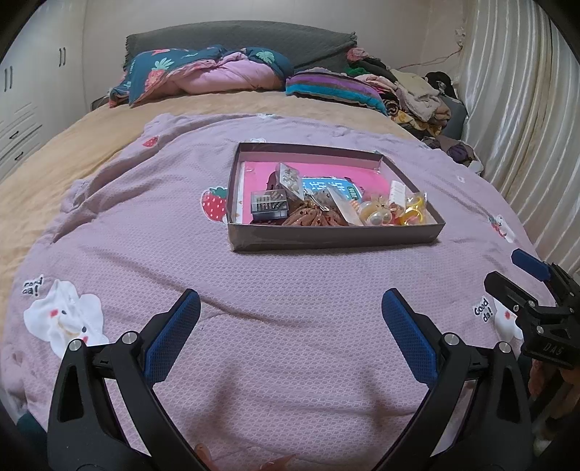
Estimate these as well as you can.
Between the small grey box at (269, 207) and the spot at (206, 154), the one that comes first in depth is the small grey box at (269, 207).
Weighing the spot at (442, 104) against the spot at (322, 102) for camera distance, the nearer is the spot at (322, 102).
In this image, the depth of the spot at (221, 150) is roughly 16.0 inches.
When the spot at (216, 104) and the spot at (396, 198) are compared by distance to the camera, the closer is the spot at (396, 198).
